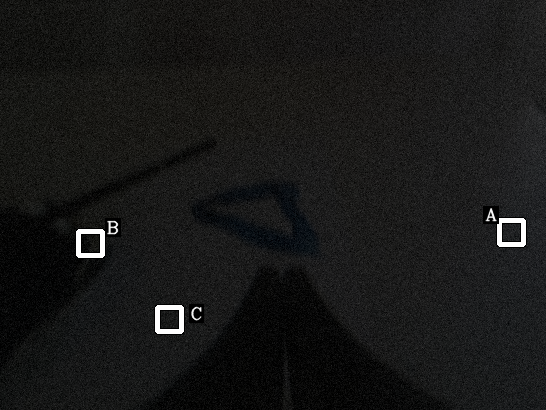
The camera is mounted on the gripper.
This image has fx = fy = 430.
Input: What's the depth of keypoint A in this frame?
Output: It's 35.6 centimetres away.
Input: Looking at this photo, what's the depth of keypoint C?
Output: Close to 31.3 centimetres.
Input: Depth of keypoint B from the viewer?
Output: It's roughly 35.3 centimetres from the lens.
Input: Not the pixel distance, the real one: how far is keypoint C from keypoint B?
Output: The distance is about 9.8 centimetres.
